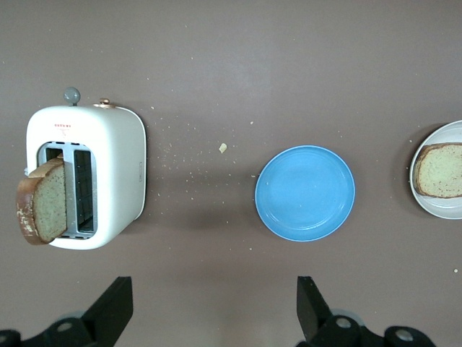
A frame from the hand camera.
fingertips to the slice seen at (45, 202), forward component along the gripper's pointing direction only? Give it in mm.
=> 211
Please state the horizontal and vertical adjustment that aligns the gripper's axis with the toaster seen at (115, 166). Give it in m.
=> 0.170 left; 0.054 up
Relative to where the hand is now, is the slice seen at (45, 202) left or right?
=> left
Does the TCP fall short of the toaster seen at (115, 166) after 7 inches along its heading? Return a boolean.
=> True
